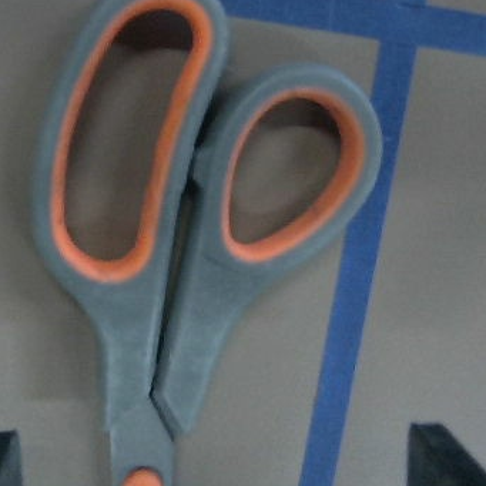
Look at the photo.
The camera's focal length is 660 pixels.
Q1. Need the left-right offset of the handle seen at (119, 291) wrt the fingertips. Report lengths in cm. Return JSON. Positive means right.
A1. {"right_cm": -2.2}

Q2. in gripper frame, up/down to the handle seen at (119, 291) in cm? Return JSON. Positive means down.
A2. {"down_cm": -3.9}

